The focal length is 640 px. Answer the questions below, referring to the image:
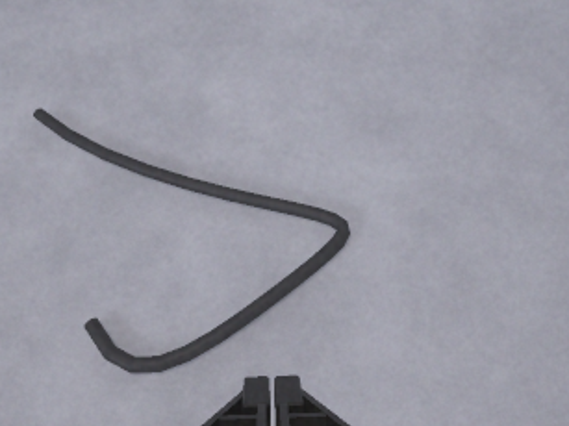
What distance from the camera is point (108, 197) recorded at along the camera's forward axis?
333mm

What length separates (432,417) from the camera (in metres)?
0.264

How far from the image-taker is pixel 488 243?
1.001ft

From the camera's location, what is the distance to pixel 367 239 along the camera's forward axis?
0.310 m
